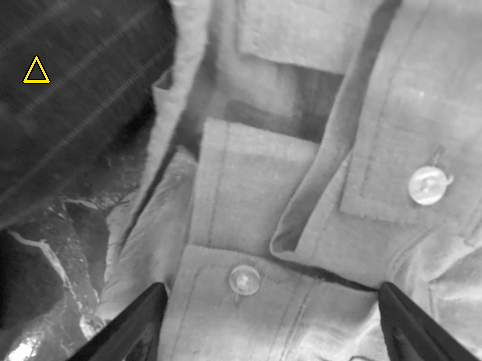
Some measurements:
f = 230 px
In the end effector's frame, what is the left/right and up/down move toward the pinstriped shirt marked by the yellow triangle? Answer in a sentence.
The move is 6.3 centimetres left and 8.2 centimetres up.
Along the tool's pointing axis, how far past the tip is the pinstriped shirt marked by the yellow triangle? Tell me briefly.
About 0.5 centimetres.
